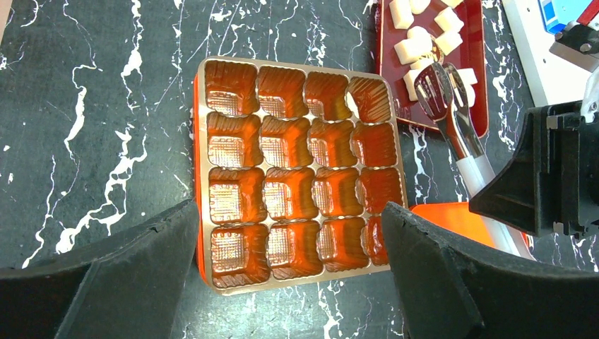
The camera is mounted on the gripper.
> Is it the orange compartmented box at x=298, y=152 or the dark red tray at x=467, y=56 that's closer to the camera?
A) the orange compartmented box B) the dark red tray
A
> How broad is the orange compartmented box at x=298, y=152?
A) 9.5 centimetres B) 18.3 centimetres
B
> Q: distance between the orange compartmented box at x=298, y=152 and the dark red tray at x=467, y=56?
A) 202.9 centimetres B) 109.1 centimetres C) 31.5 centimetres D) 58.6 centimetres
C
